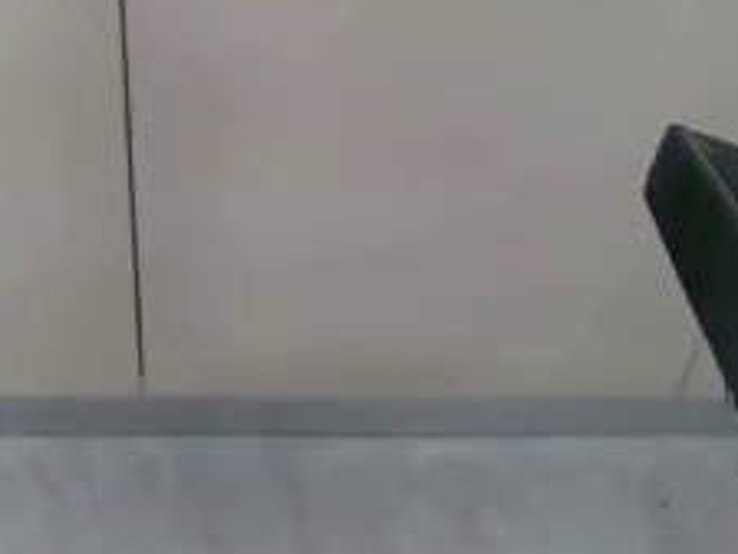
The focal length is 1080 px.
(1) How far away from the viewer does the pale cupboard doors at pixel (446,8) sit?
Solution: 61.7cm
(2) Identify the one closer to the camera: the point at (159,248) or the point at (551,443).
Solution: the point at (159,248)
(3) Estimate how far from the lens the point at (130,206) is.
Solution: 68.0cm
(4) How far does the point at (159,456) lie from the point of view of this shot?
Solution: 89.2cm
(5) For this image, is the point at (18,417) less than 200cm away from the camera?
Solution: yes
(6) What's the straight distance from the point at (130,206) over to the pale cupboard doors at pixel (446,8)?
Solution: 23.3cm
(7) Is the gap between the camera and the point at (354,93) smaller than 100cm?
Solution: yes
